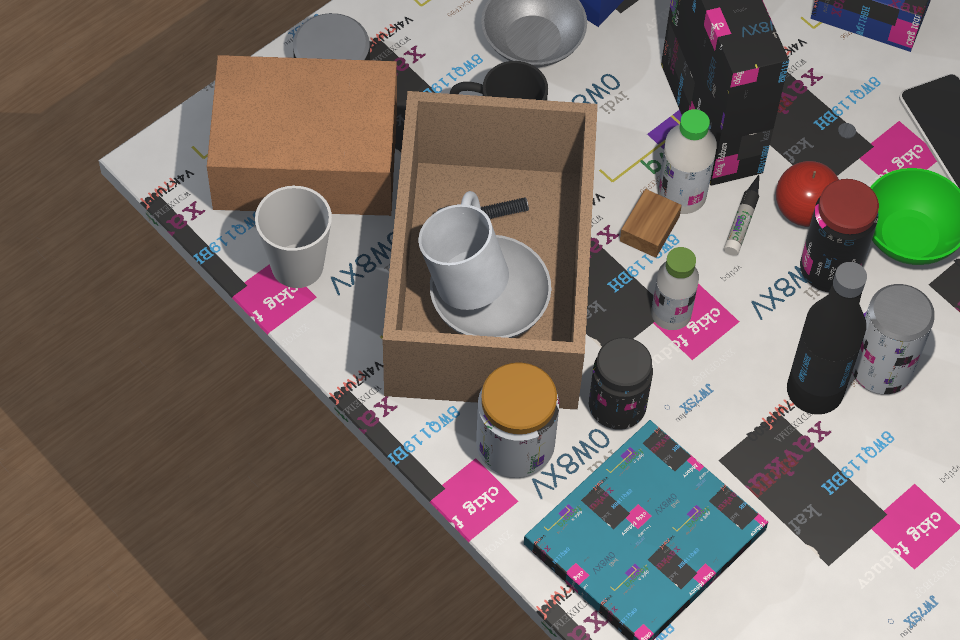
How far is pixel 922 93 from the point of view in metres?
2.602

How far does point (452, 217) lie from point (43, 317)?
1.173 metres

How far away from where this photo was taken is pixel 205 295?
3427mm

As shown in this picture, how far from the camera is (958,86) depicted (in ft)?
8.556

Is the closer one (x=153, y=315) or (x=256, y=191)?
(x=256, y=191)

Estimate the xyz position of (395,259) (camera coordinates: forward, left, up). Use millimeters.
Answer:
(2350, 85, 61)

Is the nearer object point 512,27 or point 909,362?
point 909,362

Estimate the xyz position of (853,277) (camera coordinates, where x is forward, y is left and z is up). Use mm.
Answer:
(2222, -356, 40)

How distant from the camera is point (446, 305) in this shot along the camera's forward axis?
2445mm

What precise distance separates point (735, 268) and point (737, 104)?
7.30 inches

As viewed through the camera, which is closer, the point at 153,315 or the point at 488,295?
the point at 488,295

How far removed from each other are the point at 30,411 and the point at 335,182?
40.60 inches

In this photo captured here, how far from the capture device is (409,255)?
97.99 inches

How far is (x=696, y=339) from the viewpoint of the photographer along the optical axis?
8.036ft

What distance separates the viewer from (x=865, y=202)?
2.381 m

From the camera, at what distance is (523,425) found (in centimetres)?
227.3

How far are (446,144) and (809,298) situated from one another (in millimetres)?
422
